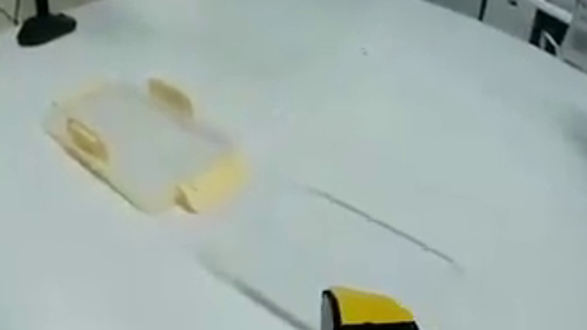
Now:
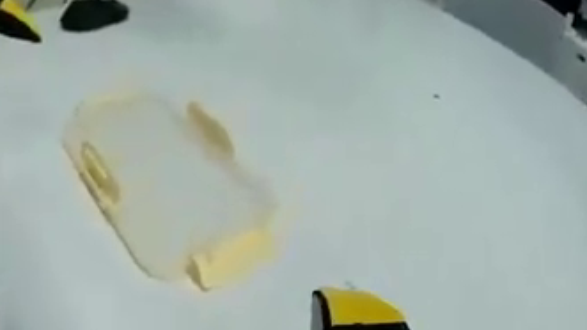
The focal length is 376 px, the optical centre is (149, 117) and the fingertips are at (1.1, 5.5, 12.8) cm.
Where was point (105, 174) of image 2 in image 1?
[94, 139]
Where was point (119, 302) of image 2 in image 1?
[124, 235]
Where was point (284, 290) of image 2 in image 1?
[262, 203]
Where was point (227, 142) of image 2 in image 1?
[188, 104]
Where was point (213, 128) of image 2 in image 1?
[174, 95]
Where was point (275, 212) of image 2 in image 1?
[240, 150]
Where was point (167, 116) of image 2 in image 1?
[132, 96]
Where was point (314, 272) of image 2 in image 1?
[287, 188]
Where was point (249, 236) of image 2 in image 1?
[221, 169]
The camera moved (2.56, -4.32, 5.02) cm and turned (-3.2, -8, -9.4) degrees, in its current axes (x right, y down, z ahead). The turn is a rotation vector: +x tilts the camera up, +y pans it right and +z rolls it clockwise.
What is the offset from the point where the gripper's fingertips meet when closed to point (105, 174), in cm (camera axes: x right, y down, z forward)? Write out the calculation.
In image 1: (94, 139)
Lens distortion: small
Without the rotation = (94, 139) rotated by (3.2, 8, 9.4) degrees = (146, 113)
Parallax in y = 113 - 174 = -61 px
Pixels from centre = 113 - 117 = -4 px
Depth = (focal length * move down - pixels from centre * move ahead) / parallax = (376 * (-4.32) - (-4) * 5.02) / (-61) = (-1624.32 - (-20.08)) / (-61) = -1604.24 / (-61) = 26.3 cm
Right of the camera = (x - centre x) * depth / focal length = (105 - 149) * 26.3 / 376 = -3.1 cm
Down from the camera = (y - centre y) * depth / focal length = (174 - 117) * 26.3 / 376 = 4.0 cm
Offset = (right, down, depth) - fingertips = (-3.1, 4.0, 26.3) - (1.1, 5.5, 12.8) = (-4.2, -1.5, 13.5) cm
Between the fingers? no
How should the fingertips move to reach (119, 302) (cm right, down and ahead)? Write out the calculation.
In image 1: (124, 235)
Lens distortion: too large to triangulate
Depth by eye ≈ 20.5 cm
Right of the camera ≈ -1.8 cm
Down from the camera ≈ 11.0 cm
Offset = (right, down, depth) - fingertips = (-1.8, 11.0, 20.5) - (1.1, 5.5, 12.8) = (-2.9, 5.5, 7.7) cm
Between the fingers? no
